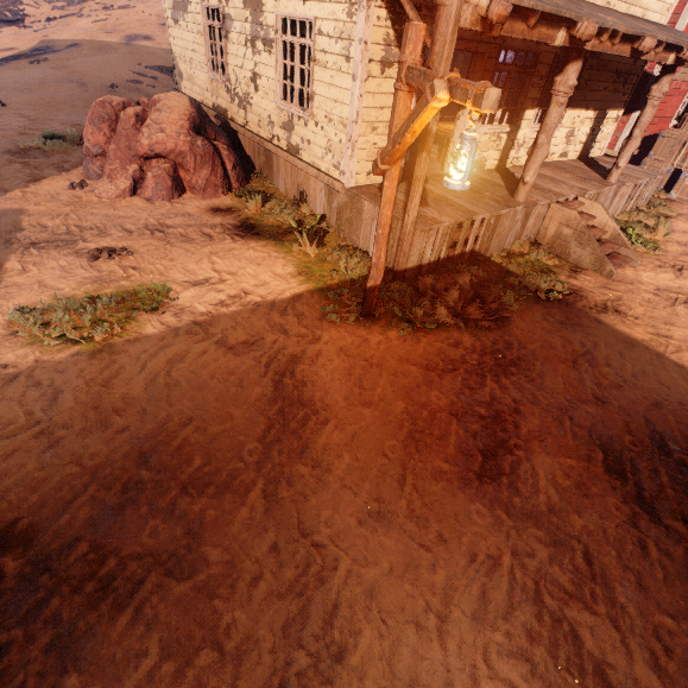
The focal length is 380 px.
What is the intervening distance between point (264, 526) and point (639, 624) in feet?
9.87

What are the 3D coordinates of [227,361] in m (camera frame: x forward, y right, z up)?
(4.63, -1.40, -0.21)

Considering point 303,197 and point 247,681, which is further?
point 303,197

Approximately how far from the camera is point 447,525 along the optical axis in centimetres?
337

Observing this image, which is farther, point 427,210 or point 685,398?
point 427,210

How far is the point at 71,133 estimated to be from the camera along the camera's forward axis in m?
10.4

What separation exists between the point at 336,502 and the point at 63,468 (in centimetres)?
243

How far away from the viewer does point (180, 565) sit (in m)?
2.94

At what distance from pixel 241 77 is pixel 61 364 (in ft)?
26.3

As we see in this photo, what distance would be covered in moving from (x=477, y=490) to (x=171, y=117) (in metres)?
8.92

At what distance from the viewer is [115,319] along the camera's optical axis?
5.01 m

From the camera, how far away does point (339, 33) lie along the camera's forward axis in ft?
19.4

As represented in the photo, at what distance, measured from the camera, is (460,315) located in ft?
17.6

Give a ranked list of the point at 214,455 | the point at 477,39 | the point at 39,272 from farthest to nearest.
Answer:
the point at 477,39
the point at 39,272
the point at 214,455

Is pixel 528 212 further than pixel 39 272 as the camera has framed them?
Yes

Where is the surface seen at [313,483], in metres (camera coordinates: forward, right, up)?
(3.55, -0.28, -1.28)

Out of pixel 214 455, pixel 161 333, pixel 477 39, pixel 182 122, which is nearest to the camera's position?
pixel 214 455

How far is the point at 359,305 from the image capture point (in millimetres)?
5762

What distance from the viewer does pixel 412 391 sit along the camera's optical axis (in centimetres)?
457

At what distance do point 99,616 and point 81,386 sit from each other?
2309mm

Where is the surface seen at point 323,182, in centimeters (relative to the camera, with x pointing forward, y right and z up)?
(773, -41, 332)

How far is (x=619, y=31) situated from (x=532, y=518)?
7075mm

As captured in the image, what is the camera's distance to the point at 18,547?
294 centimetres
